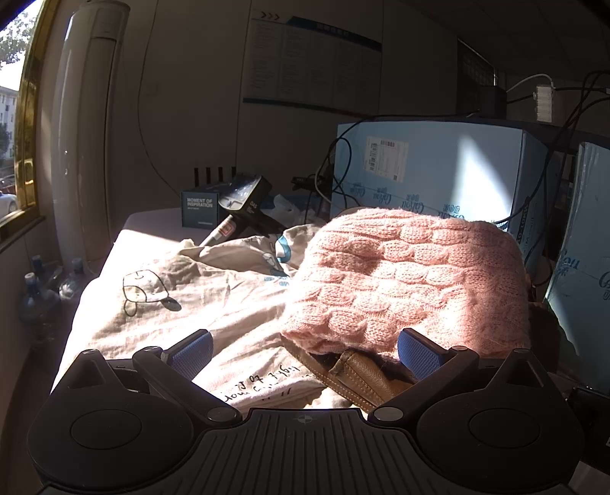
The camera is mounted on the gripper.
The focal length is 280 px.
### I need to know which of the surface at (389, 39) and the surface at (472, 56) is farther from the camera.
the surface at (472, 56)

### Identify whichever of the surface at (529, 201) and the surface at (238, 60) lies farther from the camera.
the surface at (238, 60)

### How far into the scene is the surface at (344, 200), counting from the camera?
0.65 meters

